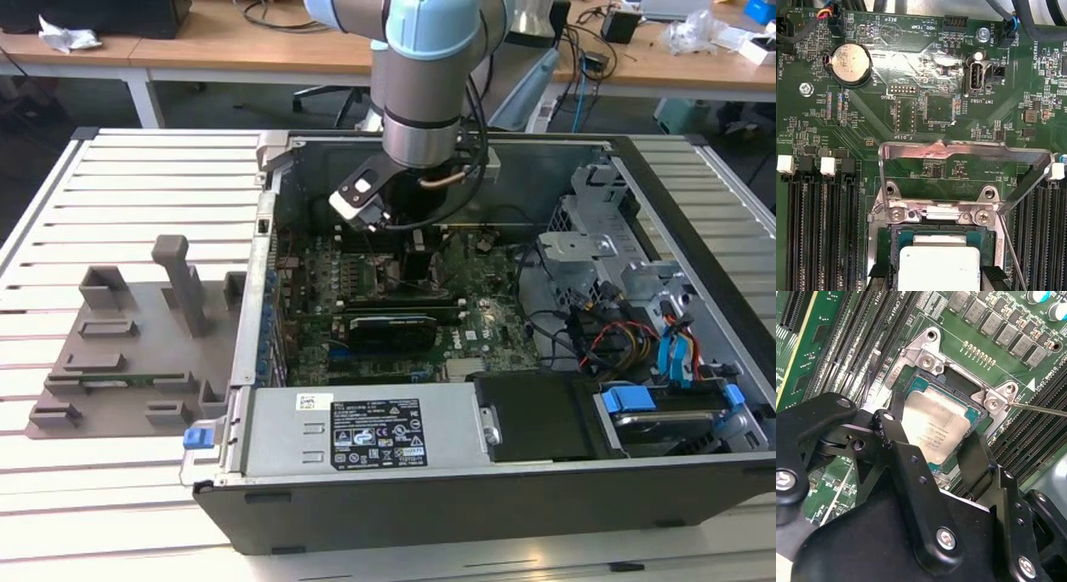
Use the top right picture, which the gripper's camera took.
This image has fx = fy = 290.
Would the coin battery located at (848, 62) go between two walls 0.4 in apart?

no

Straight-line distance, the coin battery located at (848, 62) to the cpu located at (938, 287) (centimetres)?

13 cm

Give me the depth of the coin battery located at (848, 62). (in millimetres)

149 mm

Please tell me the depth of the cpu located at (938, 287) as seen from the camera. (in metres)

0.15 m

